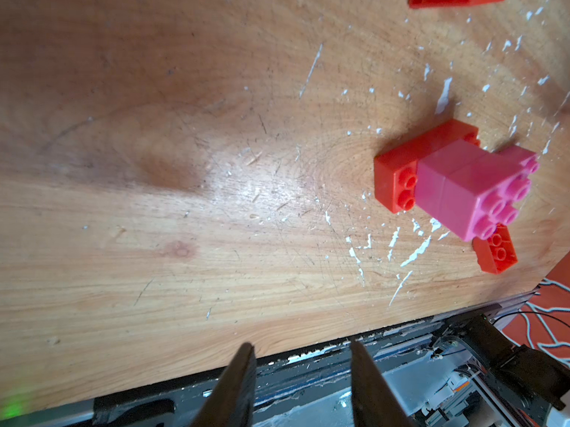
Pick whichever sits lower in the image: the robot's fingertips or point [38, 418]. point [38, 418]
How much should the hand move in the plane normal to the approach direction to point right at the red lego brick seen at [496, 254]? right 8.4 in, down 2.8 in
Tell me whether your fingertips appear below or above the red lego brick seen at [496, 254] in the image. below
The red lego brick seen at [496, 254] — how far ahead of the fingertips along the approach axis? 6.2 in
